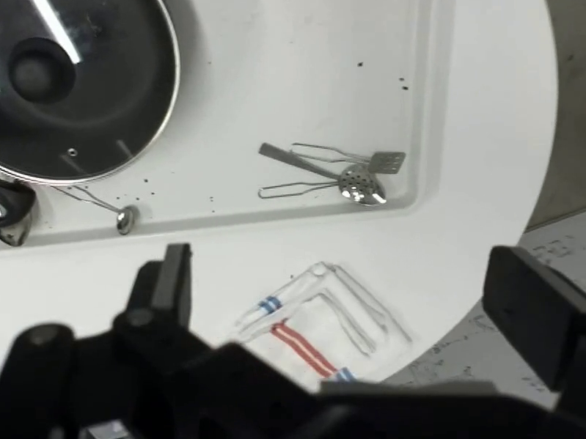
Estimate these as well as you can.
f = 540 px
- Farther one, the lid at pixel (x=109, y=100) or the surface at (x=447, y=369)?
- the surface at (x=447, y=369)
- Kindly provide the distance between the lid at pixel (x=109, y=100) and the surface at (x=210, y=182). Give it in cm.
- approx. 15.5 cm
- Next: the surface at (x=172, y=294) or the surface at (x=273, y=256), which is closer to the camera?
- the surface at (x=172, y=294)
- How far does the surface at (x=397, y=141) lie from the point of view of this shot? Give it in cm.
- approx. 66.2 cm
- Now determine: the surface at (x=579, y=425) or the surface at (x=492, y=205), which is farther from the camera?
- the surface at (x=492, y=205)
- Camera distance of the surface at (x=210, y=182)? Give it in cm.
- approx. 65.9 cm
